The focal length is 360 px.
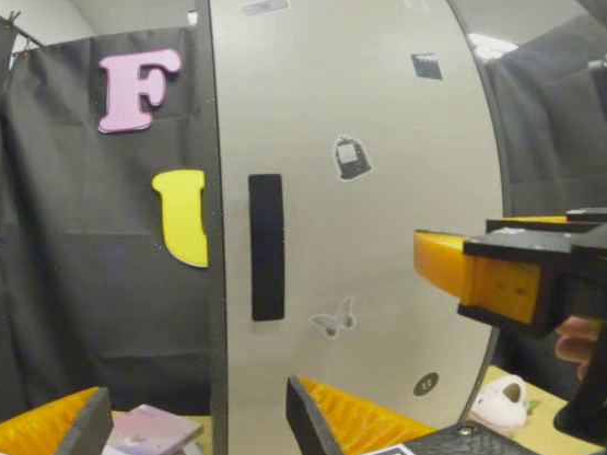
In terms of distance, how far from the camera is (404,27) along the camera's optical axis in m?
0.396

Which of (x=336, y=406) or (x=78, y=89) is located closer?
(x=336, y=406)

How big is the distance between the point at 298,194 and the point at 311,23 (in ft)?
0.780

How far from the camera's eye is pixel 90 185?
91.1 centimetres

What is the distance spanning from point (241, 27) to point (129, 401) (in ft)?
3.710

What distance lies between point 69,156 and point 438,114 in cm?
103.6

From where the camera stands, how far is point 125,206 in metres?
0.943

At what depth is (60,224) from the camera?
0.844 meters

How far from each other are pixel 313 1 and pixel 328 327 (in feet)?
1.452

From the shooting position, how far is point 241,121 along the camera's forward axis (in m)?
0.340

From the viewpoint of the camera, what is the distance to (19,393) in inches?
27.73

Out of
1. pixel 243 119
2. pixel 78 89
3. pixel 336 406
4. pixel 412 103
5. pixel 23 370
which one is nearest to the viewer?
pixel 336 406

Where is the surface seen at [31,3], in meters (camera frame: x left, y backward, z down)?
(1.517, -1.218, -1.600)

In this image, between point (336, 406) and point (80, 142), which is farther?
point (80, 142)

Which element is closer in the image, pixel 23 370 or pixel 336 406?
pixel 336 406

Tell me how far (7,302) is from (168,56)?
110.0 cm

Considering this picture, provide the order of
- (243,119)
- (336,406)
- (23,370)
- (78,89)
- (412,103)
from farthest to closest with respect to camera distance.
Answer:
(78,89)
(23,370)
(412,103)
(243,119)
(336,406)

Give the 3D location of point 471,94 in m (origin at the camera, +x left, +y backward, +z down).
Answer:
(-0.259, -0.429, -0.198)

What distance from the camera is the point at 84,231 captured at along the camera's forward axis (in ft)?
2.862

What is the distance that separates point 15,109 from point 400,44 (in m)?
1.177

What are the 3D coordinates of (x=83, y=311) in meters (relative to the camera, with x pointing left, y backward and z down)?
(0.623, -0.853, 0.300)

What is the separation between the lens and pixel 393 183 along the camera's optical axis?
38.7cm

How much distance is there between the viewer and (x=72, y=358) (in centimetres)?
83.0
